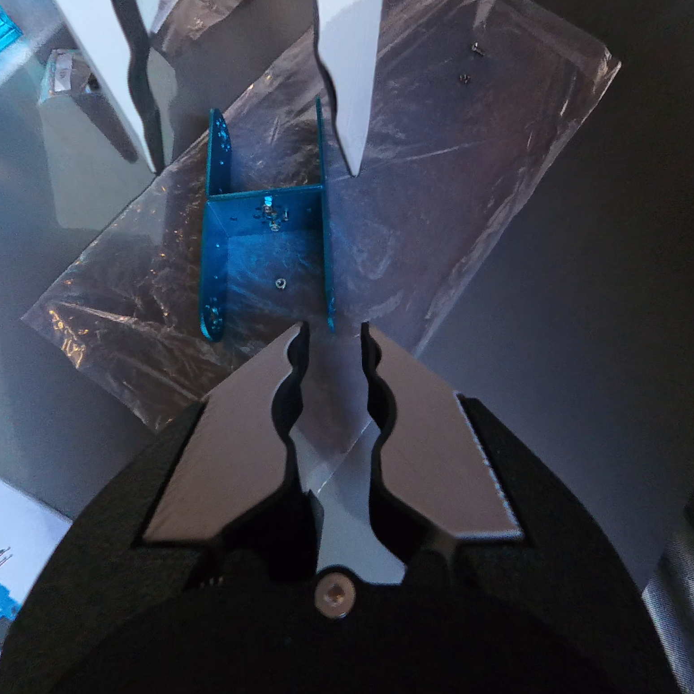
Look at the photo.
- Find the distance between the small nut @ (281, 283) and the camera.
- About 17.9 cm
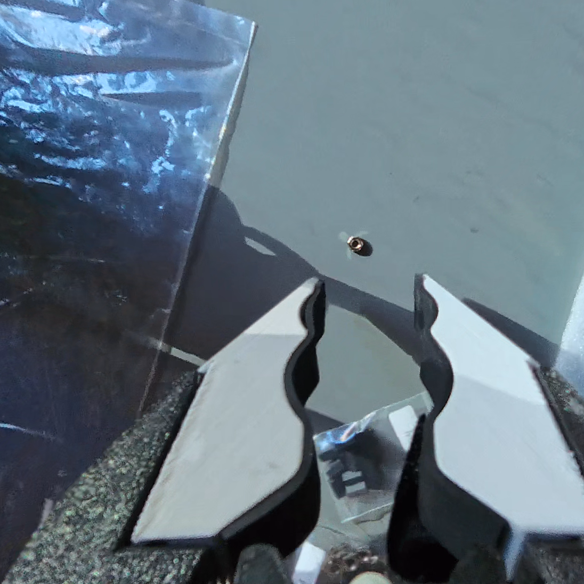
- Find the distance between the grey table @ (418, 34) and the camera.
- About 15.1 cm
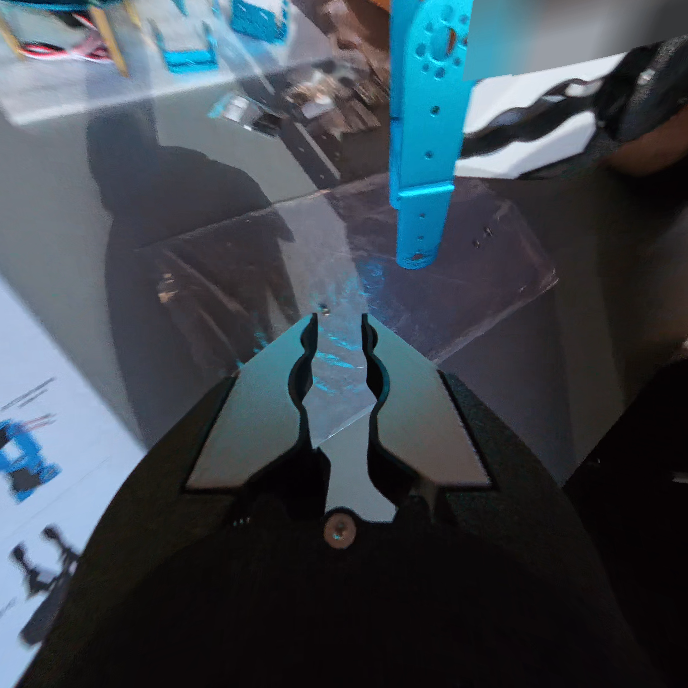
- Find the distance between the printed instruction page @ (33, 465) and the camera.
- About 14.4 cm
